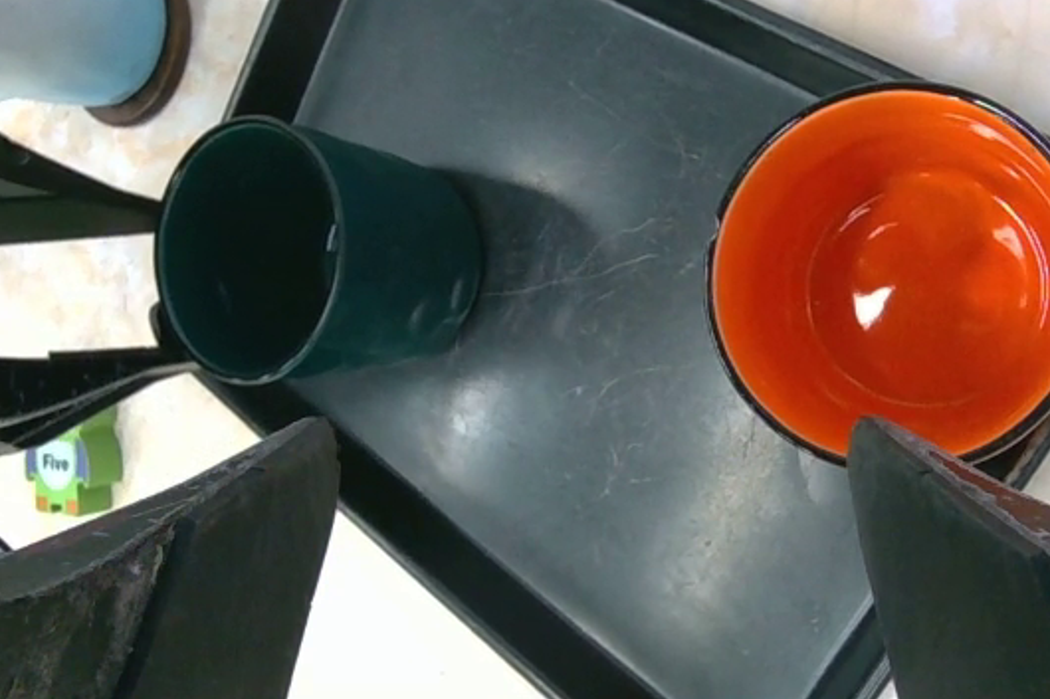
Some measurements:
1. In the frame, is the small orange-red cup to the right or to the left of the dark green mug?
right
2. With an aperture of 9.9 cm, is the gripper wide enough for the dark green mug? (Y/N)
Y
